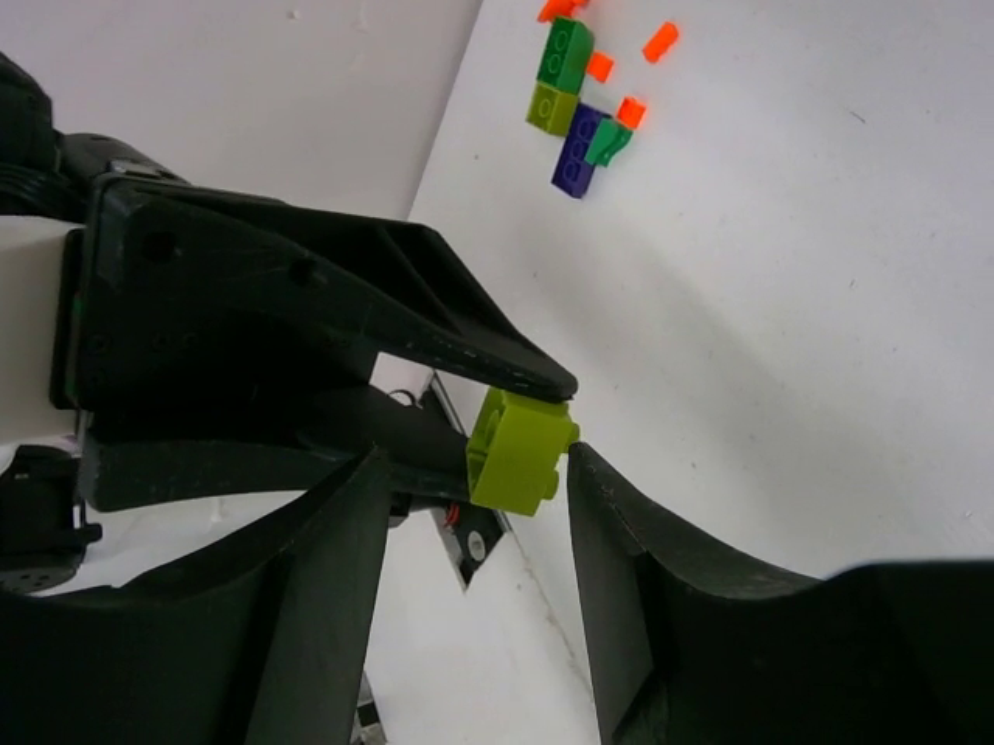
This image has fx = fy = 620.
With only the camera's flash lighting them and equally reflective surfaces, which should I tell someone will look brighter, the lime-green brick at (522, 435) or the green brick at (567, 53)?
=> the lime-green brick
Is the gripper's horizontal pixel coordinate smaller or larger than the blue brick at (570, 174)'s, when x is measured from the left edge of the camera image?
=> smaller
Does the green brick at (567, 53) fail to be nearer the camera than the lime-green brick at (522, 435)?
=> yes
